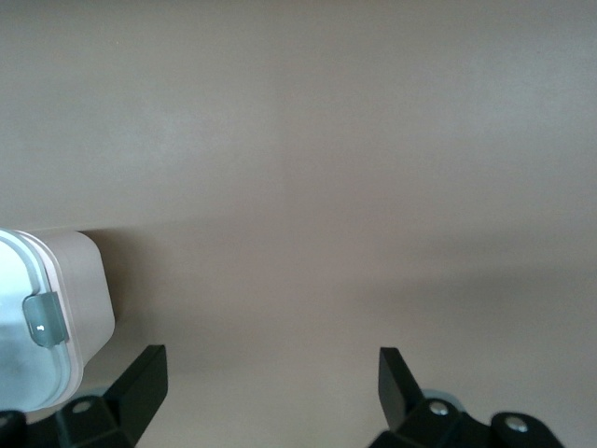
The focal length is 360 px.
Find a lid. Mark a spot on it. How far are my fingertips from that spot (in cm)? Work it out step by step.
Where the fingertips would meet: at (277, 356), depth: about 16.4 cm
Lid: at (34, 354), depth: about 44.0 cm
Forward = object depth - fingertip depth = 44.0 - 16.4 = 27.6 cm
Right of the fingertips: about -31.7 cm
Down from the fingertips: about 9.9 cm
Total distance = sqrt(forward^2 + right^2 + down^2) = sqrt(27.6^2 + (-31.7)^2 + 9.9^2) = 43.2 cm
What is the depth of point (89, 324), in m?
0.497
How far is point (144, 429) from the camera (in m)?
0.140
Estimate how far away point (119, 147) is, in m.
0.553
